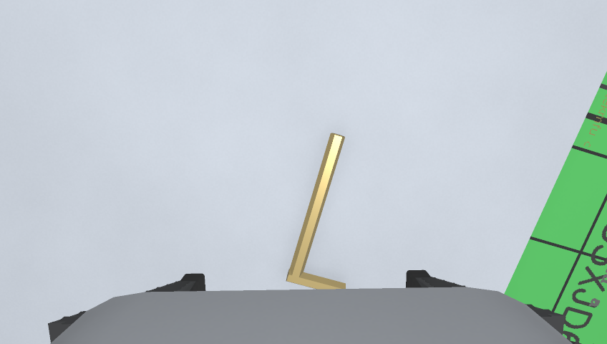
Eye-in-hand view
Measured sideways from the fingers, the position of the hex key at (x=313, y=221) is 3 mm to the right.
Of the point at (x=173, y=61) and the point at (x=11, y=296), the one with less distance to the fingertips is the point at (x=173, y=61).
For the fingertips to be even with the hex key at (x=313, y=221), the arm must advance 6 mm.
The distance from the fingertips to the point at (x=137, y=120) is 84 mm.
To point right at the hex key at (x=313, y=221), the image-frame shift for the gripper is up.
